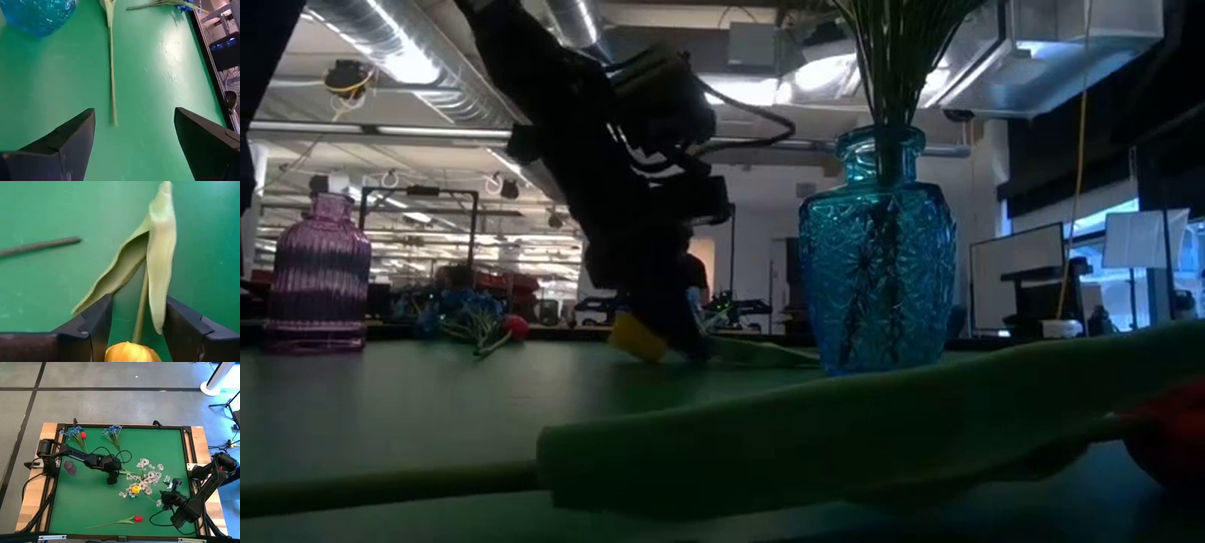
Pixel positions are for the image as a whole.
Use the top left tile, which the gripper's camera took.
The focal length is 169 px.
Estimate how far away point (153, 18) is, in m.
0.407
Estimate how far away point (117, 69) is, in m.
0.290
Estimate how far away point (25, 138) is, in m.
0.181
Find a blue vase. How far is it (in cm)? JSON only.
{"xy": [38, 11], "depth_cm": 15.7}
